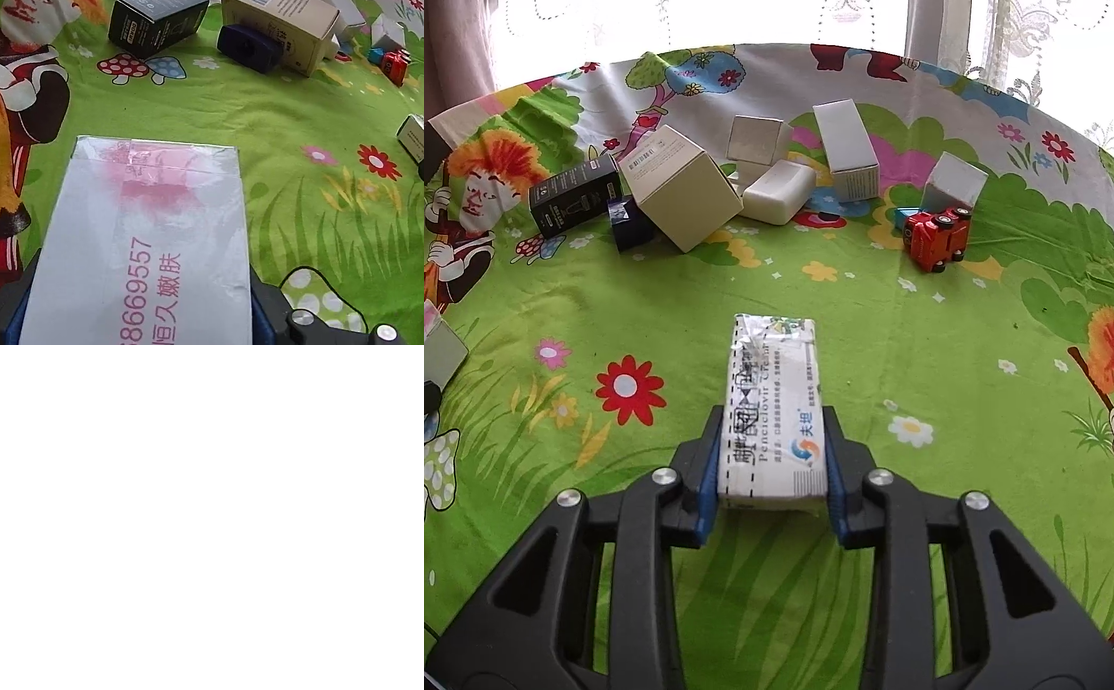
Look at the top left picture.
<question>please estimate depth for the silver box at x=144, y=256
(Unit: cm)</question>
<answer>8.7 centimetres.</answer>
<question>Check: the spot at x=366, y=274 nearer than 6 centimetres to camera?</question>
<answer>No.</answer>
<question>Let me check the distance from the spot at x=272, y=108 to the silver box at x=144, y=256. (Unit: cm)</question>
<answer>15.9 centimetres.</answer>
